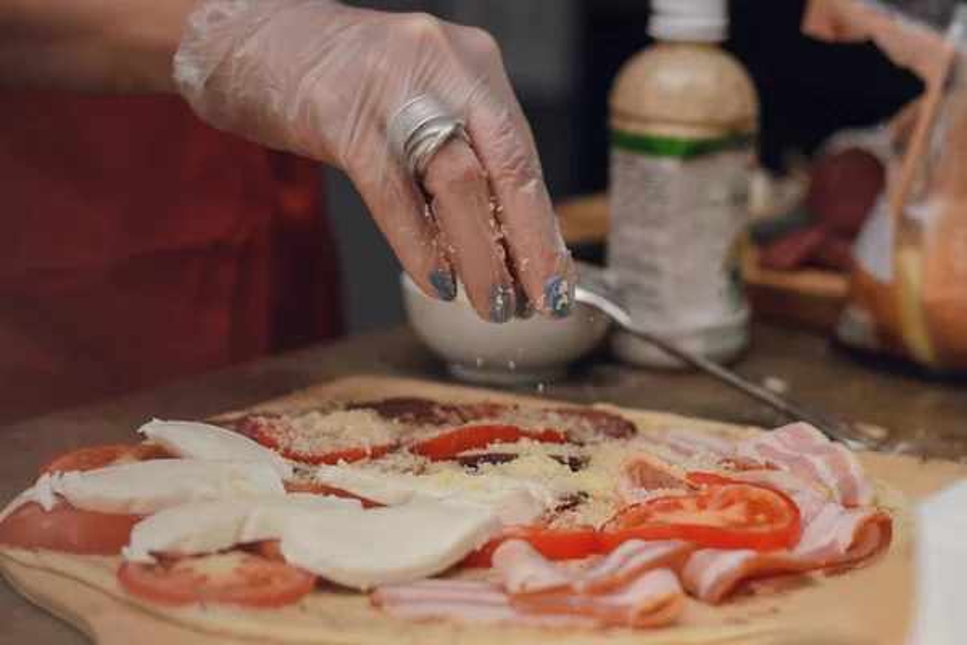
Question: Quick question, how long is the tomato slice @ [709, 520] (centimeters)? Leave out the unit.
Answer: 6.4

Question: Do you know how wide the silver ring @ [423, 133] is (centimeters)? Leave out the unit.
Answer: 2.0

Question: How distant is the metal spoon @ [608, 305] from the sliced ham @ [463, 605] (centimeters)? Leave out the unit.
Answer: 26.7

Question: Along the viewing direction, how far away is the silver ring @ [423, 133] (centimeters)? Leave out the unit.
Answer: 70.1

